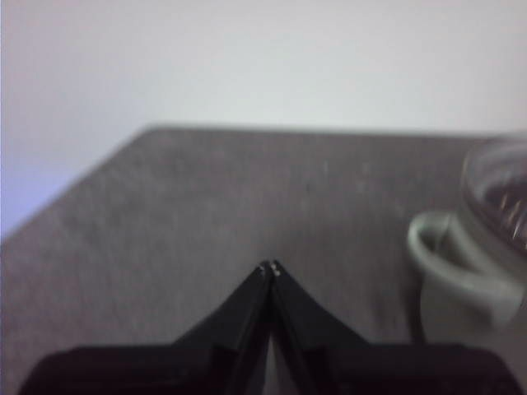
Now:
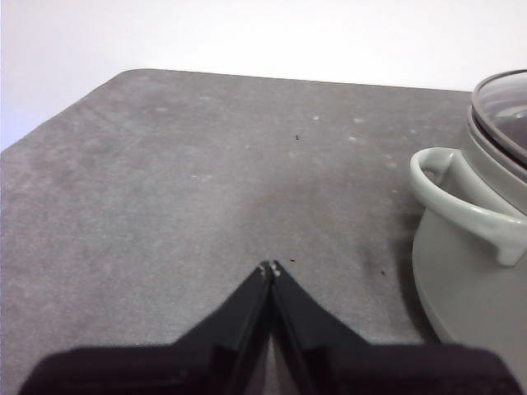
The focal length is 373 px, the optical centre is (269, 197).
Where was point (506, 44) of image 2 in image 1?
[505, 90]
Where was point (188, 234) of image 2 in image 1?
[207, 285]
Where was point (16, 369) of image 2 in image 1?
out of view
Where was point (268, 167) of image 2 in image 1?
[282, 217]
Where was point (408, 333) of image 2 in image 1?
hidden
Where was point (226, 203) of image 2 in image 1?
[243, 254]
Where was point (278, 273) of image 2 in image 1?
on the gripper
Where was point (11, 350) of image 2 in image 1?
out of view
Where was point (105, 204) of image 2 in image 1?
[131, 258]
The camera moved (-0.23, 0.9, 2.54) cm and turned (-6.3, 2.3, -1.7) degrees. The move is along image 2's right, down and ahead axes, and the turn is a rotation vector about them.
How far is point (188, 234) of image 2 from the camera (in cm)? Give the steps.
Match in image 1: (207, 285)
Lens distortion: small
Corrected for the turn = (207, 285) rotated by (6.3, -2.3, 1.7) degrees = (191, 241)
Parallax in y = 241 − 234 = 7 px, too small to triangulate
Estimated depth ≈ 32.8 cm
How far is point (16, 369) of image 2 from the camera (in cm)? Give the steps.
Match in image 1: out of view, so can't triangulate
Estimated depth ≈ 21.8 cm
